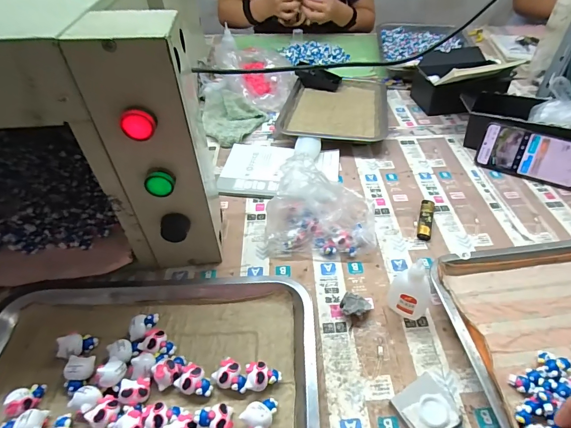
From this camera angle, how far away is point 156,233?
0.44m

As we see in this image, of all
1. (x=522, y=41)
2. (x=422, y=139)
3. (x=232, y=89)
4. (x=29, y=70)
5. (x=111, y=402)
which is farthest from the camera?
(x=522, y=41)

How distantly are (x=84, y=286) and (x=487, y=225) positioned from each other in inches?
22.19

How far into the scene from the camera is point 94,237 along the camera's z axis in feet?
1.66

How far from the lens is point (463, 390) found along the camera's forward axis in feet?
1.14

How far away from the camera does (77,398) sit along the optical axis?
348 mm

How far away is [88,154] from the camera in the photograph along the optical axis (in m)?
0.36

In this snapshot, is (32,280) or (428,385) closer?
(428,385)

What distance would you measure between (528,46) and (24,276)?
1184 mm

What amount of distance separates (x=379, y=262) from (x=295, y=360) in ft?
0.58

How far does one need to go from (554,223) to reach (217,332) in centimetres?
50.0

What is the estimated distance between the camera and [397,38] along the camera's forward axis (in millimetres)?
979

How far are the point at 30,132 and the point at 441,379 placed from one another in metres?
0.69

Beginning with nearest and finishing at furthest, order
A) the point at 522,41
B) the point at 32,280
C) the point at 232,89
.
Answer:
the point at 32,280 < the point at 232,89 < the point at 522,41

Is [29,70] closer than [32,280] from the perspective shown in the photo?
Yes

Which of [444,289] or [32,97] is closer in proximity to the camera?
[32,97]

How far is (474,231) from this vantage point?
50.2 cm

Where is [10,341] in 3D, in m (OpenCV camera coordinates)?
(-0.295, 0.137, 0.413)

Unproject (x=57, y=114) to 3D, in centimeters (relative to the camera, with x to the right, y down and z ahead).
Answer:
(-19.6, -8.6, 32.7)

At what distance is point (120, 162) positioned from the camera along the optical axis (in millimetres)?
375

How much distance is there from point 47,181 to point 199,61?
0.42m

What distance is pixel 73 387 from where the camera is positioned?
36.8cm

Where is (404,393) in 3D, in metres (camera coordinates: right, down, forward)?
(0.117, 0.176, 0.340)
